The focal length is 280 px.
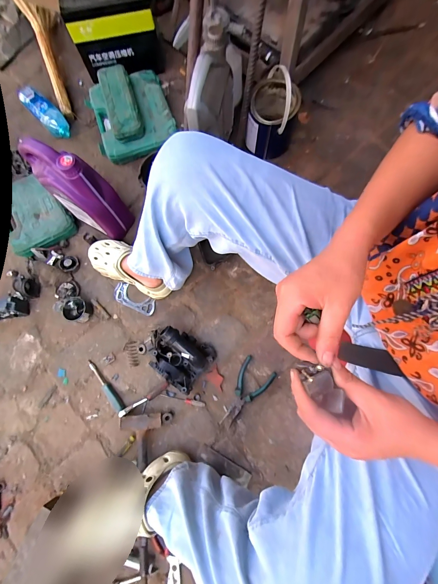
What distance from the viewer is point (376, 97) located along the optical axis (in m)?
0.923

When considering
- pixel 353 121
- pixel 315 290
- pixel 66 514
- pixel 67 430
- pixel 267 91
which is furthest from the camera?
pixel 353 121

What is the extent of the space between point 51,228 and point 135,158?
34.3 cm

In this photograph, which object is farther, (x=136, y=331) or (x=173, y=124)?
(x=173, y=124)

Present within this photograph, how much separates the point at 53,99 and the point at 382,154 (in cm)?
114.2

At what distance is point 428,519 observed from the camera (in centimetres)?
29.5

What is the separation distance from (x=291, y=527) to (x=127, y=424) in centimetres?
47.3

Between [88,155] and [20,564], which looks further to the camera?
[88,155]

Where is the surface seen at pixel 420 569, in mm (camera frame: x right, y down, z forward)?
(198, 273, 272)

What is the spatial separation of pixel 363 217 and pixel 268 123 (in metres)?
0.604

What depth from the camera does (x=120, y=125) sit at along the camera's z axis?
83.4cm

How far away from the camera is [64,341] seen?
30.39 inches

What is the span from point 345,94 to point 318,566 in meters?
1.188

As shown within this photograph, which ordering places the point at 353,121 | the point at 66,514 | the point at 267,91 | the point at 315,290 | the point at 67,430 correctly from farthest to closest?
the point at 353,121 → the point at 267,91 → the point at 67,430 → the point at 66,514 → the point at 315,290

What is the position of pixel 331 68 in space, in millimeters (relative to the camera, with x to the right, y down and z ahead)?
(378, -749, 922)

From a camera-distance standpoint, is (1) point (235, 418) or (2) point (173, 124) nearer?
(1) point (235, 418)

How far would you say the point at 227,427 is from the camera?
714 millimetres

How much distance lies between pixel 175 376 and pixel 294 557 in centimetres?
43.5

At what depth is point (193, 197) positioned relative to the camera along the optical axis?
39.3 centimetres

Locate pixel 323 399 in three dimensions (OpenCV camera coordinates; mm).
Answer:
(106, 109, 280)

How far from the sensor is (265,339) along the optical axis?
0.753 meters

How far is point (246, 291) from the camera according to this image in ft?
2.596

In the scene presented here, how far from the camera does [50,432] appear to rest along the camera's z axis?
0.710 meters
